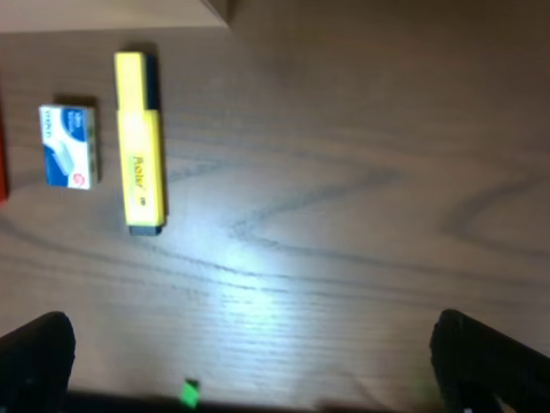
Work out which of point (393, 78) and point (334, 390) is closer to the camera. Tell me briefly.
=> Going with point (393, 78).
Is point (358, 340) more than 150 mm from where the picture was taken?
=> Yes
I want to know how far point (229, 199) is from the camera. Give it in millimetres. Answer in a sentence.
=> The depth is 250 mm.
